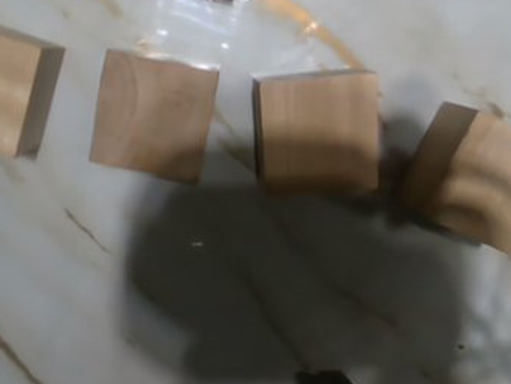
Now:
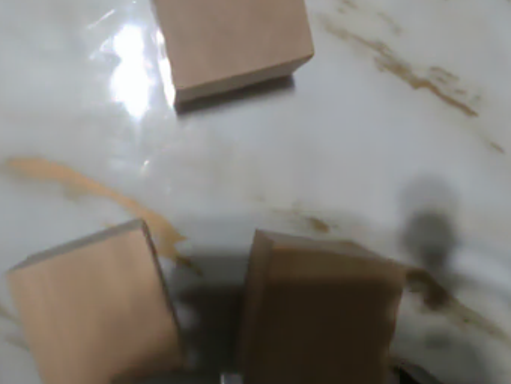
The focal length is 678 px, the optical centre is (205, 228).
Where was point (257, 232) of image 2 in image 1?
[449, 105]
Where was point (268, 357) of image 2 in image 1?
[444, 200]
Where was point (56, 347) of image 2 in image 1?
[283, 150]
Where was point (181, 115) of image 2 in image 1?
out of view
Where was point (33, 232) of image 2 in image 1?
[262, 58]
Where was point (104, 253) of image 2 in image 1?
[341, 86]
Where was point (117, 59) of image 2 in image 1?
out of view
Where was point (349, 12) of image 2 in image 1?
out of view
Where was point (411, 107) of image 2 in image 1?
out of view
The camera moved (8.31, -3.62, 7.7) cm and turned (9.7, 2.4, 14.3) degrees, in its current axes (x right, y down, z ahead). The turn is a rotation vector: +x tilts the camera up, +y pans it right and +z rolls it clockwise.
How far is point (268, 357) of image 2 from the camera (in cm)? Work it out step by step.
Same point in image 1: (444, 200)
Lens distortion: small
Without the rotation = (444, 200) rotated by (-9.7, -2.4, -14.3) degrees = (413, 259)
Disparity in x = 413 - 268 = 145 px
Pixels from centre = 413 - 205 = 208 px
Depth = (focal length * move right - pixels from centre * move ahead) / disparity = (678 * 8.31 - 208 * 7.7) / 145 = (5634.18 - 1601.6) / 145 = 4032.58 / 145 = 27.8 cm
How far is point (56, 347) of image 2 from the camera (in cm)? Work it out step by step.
Same point in image 1: (283, 150)
Lens distortion: small
Without the rotation = (283, 150) rotated by (-9.7, -2.4, -14.3) degrees = (247, 251)
Disparity in x = 247 - 56 = 191 px
Pixels from centre = 247 - 205 = 42 px
Depth = (focal length * move right - pixels from centre * move ahead) / disparity = (678 * 8.31 - 42 * 7.7) / 191 = (5634.18 - 323.4) / 191 = 5310.78 / 191 = 27.8 cm
